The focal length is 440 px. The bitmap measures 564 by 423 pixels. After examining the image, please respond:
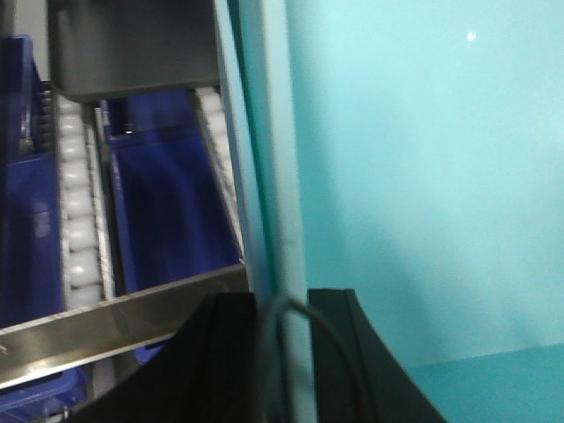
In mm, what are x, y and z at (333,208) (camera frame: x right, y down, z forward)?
(24, -1, 203)

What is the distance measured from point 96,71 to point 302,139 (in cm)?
36.8

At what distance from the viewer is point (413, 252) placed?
8.19 inches

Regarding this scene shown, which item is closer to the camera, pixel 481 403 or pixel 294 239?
pixel 294 239

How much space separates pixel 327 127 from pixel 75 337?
0.884ft

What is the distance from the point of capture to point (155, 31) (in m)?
0.511

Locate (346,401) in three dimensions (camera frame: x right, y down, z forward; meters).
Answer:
(0.011, 0.031, 0.075)

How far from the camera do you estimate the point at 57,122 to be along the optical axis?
52.5cm

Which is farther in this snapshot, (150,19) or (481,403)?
(150,19)

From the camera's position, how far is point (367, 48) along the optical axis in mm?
204

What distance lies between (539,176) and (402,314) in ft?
0.319

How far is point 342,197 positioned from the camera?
20.5 cm

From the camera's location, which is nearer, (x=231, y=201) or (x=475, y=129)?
(x=475, y=129)

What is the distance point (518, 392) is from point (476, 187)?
0.092 m

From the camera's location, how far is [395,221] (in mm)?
208

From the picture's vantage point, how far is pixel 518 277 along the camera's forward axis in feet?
0.714

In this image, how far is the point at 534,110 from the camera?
0.219 metres
